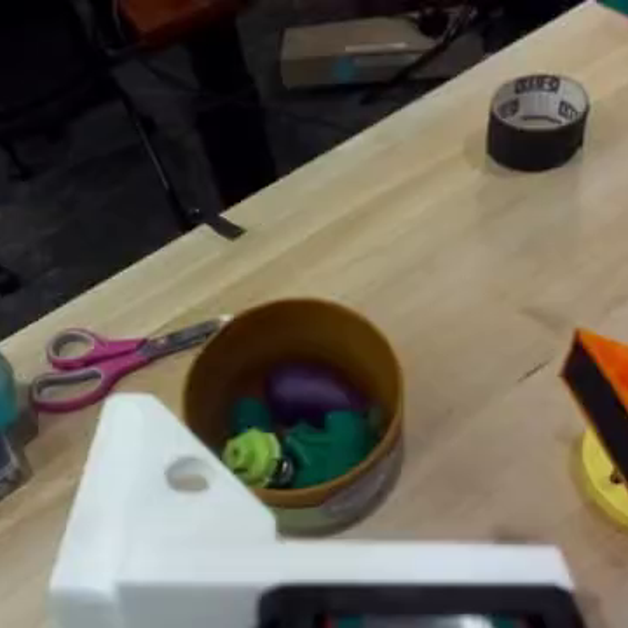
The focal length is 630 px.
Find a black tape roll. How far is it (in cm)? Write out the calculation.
Pixel: (541, 103)
Endpoints: (538, 75), (538, 170)
Size in pixels = 170 - 75 = 95 px
True size ~ 9.4 cm
Depth = focal length * true size / size in pixels = 630 * 9.4 / 95 = 62.3 cm
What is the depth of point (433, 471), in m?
0.447
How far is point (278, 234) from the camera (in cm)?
61.9
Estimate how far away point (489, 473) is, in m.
0.438
